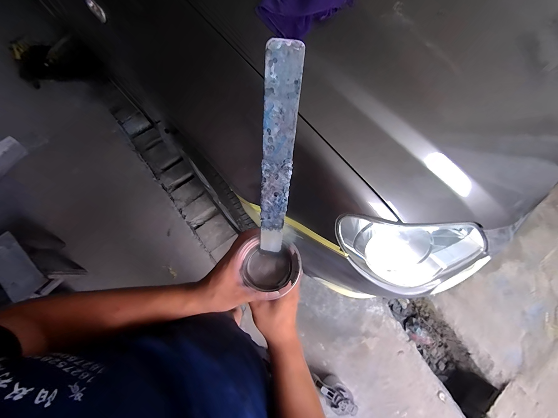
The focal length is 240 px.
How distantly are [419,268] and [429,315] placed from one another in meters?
0.98

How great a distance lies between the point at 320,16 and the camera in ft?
1.61

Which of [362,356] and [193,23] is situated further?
[362,356]

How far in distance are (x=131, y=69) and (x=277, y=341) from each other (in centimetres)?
98.8

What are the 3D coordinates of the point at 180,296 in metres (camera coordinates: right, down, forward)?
(-0.140, 0.125, 0.337)

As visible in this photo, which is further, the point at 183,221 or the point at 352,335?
the point at 183,221

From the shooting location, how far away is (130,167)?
1.43 meters

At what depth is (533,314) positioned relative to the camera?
124.0 centimetres

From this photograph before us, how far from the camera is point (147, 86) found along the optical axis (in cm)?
84.6

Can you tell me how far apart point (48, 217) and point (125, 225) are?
0.37 meters

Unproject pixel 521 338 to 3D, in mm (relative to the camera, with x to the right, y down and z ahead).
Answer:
(1253, 670, 1226)

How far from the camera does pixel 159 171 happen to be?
1477 millimetres

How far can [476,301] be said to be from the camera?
1.26 meters

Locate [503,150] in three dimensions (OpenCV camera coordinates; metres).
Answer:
(0.817, -0.213, 0.864)

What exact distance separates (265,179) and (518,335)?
1.72 metres

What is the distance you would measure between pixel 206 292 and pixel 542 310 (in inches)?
70.25

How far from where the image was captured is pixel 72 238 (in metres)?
1.28

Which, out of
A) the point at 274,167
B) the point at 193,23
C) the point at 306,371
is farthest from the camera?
the point at 193,23

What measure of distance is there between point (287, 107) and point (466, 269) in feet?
2.46

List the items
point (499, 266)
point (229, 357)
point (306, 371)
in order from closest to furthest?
point (229, 357) < point (306, 371) < point (499, 266)

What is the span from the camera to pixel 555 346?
1.20m

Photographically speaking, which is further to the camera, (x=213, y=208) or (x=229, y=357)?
(x=213, y=208)

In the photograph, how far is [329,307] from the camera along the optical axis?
1239 millimetres
